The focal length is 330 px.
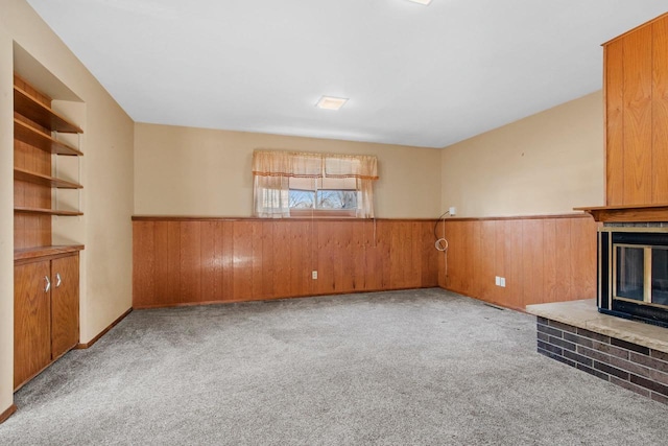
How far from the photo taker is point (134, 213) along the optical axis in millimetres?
4109

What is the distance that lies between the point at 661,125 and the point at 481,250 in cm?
261

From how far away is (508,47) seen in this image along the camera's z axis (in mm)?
2414

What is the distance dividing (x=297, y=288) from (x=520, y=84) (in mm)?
3521

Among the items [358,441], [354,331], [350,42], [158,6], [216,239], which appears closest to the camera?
[358,441]

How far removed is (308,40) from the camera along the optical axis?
2.34 meters

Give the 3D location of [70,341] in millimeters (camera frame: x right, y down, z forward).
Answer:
(-2061, 922, 2598)

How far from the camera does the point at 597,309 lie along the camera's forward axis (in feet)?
8.18

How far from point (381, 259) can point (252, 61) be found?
336 cm

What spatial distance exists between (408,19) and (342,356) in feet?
7.82

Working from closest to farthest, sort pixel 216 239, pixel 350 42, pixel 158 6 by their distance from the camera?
pixel 158 6 < pixel 350 42 < pixel 216 239

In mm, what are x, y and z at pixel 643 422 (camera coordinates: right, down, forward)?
(1577, 1016, 1693)

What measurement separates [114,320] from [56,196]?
136 centimetres

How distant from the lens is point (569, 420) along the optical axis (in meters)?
1.71

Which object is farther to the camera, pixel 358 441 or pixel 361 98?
pixel 361 98

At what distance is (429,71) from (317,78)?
961mm

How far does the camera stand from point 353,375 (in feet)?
7.29

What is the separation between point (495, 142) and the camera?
438 cm

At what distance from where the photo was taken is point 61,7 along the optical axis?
6.60 ft

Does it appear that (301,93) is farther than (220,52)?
Yes

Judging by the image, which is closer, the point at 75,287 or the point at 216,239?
the point at 75,287

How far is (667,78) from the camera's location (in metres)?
2.08

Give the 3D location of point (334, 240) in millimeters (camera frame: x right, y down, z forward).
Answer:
(8, 259, 4848)
